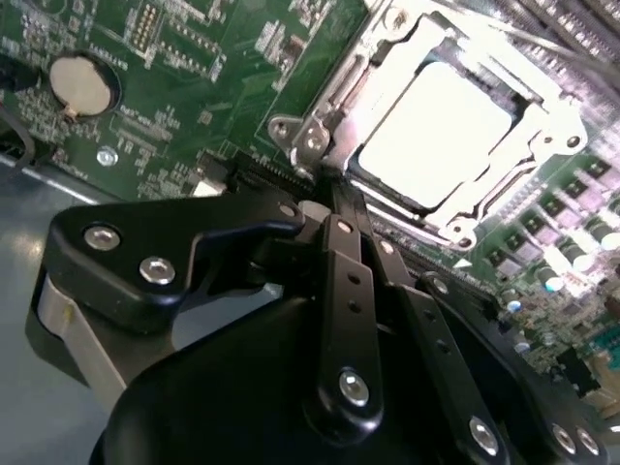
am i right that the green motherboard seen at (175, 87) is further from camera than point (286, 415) yes
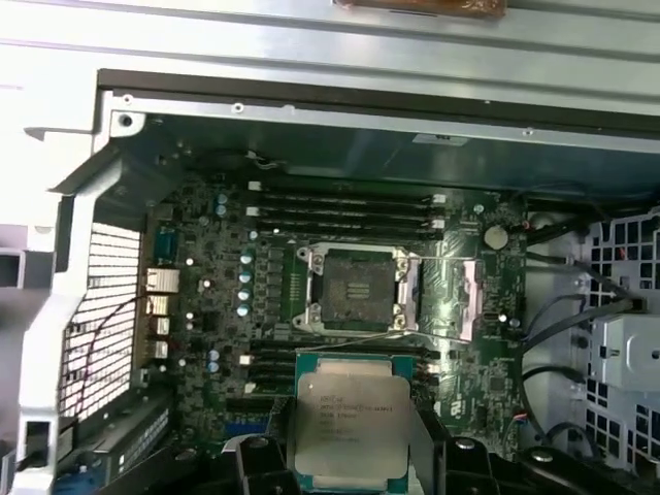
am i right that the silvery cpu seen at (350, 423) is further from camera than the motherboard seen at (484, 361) no
